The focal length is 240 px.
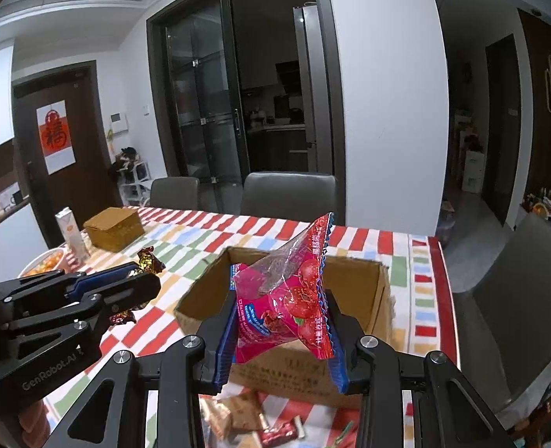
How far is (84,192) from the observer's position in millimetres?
1728

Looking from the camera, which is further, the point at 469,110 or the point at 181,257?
the point at 469,110

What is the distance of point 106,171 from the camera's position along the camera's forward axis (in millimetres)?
1912

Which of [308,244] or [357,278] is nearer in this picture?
[308,244]

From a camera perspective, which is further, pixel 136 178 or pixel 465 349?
pixel 136 178

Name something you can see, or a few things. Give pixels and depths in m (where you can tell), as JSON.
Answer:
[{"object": "small brown box", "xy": [114, 227], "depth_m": 0.675}, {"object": "carton", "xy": [70, 232]}, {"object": "pink snack bag", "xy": [288, 306], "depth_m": 0.083}]

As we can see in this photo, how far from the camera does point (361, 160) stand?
1.277 metres

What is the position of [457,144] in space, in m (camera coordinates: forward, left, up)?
(2.741, -2.741, 1.227)

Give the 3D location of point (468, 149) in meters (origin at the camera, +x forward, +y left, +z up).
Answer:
(2.383, -2.609, 1.040)

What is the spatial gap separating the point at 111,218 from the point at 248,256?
685 mm

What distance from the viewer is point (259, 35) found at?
2.919 m

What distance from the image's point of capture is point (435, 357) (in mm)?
59

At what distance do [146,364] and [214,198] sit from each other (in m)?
2.090

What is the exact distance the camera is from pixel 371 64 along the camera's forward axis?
0.992 meters

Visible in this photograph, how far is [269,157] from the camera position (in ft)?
12.175

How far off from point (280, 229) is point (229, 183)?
1.352 meters

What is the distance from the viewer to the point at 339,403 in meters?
0.232
